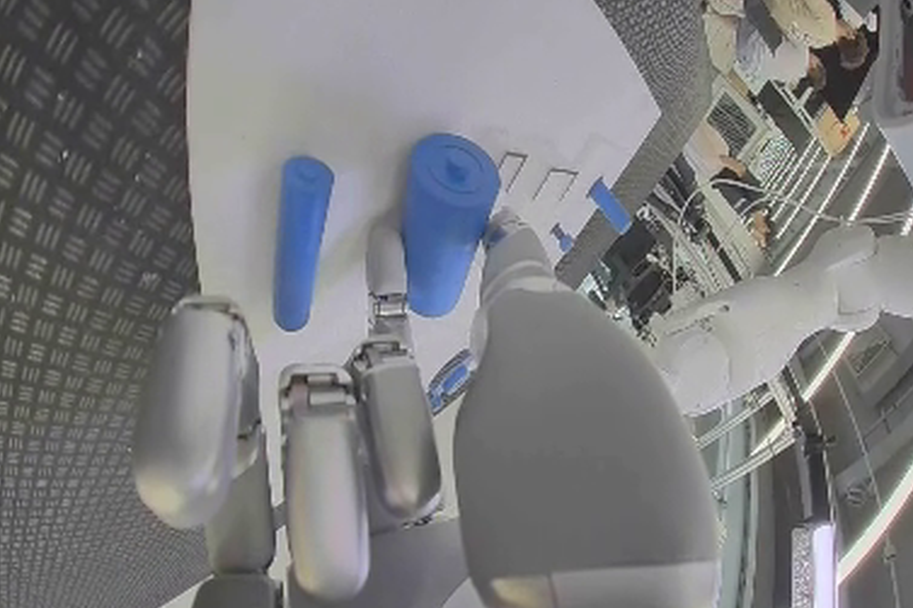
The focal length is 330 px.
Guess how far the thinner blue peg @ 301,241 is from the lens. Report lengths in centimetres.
8.4
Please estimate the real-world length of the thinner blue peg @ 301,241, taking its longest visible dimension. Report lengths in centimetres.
4.8
